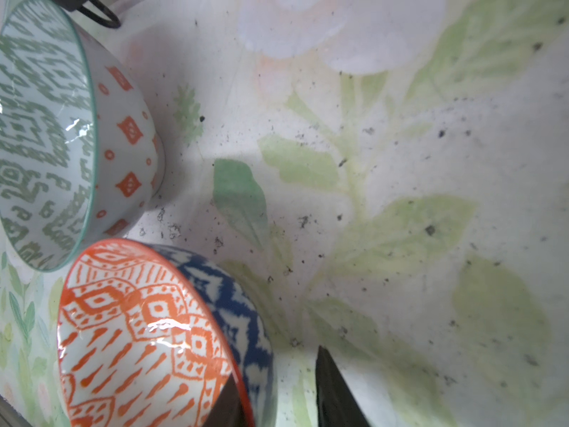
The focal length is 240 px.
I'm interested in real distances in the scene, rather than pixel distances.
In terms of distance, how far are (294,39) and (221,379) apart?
0.17 m

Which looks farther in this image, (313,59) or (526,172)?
(313,59)

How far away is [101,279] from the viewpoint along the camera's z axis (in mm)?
111

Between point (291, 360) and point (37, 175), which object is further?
point (37, 175)

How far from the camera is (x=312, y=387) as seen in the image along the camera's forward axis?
115 millimetres

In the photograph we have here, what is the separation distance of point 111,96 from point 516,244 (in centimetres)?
16.0

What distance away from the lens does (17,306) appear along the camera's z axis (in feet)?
0.94

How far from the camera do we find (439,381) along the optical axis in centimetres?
9.1

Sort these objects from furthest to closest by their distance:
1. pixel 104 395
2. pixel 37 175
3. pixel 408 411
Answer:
pixel 37 175, pixel 104 395, pixel 408 411

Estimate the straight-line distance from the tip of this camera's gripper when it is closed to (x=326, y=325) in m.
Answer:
0.03

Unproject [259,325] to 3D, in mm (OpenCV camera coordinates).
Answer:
(-10, 40, 89)

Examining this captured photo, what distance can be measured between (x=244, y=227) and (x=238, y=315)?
0.187 ft

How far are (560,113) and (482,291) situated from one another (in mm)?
58

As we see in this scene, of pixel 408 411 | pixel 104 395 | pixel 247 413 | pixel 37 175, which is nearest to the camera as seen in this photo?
pixel 247 413

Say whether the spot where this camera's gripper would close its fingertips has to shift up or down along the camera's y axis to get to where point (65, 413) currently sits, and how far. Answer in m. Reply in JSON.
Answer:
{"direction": "down", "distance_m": 0.142}

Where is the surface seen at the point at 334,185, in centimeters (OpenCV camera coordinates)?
(2.2, -1.1, 10.9)

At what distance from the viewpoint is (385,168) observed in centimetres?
9.9

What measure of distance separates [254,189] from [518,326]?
118mm

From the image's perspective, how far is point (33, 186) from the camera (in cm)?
15.3

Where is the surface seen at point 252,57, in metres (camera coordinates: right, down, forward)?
(-0.017, -0.074, 0.126)

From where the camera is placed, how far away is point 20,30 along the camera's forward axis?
0.410 ft

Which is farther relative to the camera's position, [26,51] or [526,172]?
[26,51]

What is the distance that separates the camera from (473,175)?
0.282 ft

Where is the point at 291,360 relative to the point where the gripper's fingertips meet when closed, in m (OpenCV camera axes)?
(0.005, 0.016, 0.028)

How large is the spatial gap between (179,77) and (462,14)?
141 mm

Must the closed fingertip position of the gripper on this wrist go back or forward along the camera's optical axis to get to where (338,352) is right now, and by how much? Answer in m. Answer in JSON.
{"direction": "forward", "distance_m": 0.017}

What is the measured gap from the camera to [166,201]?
15.8cm
